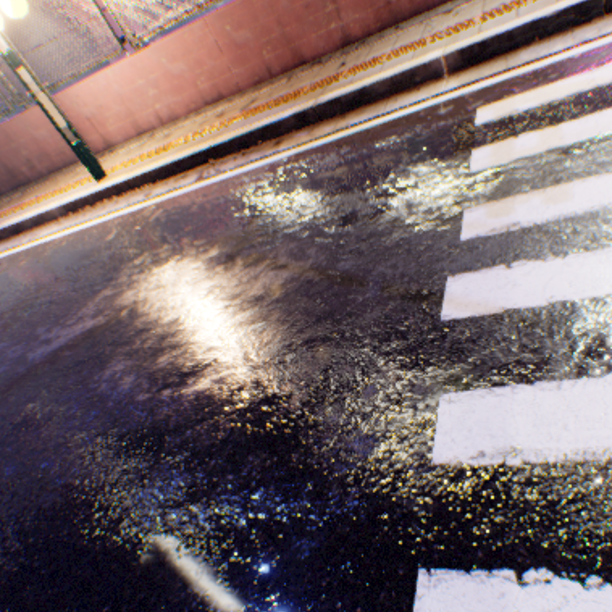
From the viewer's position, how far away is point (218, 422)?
8.33 ft

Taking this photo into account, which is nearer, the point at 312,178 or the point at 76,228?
the point at 312,178

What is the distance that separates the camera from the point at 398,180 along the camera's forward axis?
382 cm

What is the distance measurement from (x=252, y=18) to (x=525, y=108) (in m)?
4.71

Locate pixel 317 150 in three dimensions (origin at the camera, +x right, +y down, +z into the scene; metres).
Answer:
(0.14, -1.46, 5.18)

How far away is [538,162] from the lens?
311 cm

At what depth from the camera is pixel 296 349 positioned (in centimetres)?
272

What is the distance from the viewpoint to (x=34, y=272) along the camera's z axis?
20.8 feet

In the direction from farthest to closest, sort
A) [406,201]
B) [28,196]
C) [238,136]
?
[28,196], [238,136], [406,201]

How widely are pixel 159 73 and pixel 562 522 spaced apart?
828 centimetres

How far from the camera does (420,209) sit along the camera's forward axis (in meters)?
3.32

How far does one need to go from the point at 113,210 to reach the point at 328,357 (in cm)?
523

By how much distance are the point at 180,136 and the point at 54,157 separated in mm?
3252

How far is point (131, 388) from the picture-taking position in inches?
126

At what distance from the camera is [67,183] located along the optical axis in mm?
8831

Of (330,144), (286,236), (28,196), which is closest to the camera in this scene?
(286,236)

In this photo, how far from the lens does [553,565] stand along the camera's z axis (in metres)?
1.32

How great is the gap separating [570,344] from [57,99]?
30.0ft

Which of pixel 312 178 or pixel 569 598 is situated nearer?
pixel 569 598

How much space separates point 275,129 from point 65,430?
401cm

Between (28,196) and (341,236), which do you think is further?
(28,196)

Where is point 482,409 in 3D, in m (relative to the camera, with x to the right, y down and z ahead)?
(0.67, 0.39, 1.86)

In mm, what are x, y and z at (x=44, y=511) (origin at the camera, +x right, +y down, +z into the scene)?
(-1300, 1039, 2622)
